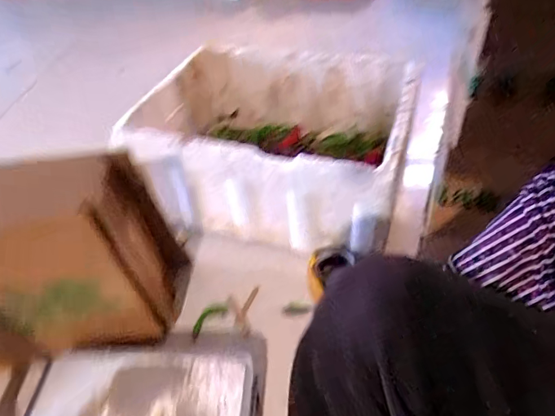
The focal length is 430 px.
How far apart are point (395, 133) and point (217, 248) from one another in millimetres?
402

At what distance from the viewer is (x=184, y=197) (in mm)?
832

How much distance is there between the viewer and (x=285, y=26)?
1061 millimetres

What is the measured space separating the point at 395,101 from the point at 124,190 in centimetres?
68.1

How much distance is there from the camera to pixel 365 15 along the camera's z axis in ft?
4.329

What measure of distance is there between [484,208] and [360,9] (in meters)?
0.906

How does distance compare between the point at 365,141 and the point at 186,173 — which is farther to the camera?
the point at 365,141

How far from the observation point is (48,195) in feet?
1.838

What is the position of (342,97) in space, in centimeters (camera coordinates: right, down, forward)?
(14.3, -24.3, 95.5)

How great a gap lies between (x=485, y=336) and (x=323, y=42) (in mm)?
939

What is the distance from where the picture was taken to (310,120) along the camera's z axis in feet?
3.386

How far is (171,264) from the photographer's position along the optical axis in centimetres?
87.4

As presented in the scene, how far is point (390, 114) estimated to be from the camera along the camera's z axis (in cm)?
102.9

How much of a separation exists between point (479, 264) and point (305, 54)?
2.056 ft

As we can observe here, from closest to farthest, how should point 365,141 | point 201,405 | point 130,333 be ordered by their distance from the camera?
point 201,405 → point 130,333 → point 365,141

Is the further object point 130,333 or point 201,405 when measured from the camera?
point 130,333

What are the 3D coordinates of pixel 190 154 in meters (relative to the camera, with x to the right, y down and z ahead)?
(-0.151, -0.092, 0.754)

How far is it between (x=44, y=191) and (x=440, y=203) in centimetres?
54.3

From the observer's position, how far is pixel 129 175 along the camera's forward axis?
611 mm

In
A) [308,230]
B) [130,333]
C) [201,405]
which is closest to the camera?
[201,405]

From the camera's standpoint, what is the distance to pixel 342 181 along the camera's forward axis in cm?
72.7

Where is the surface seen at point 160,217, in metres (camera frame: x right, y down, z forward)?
(-0.196, 0.017, 0.729)

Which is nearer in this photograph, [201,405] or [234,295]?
[201,405]
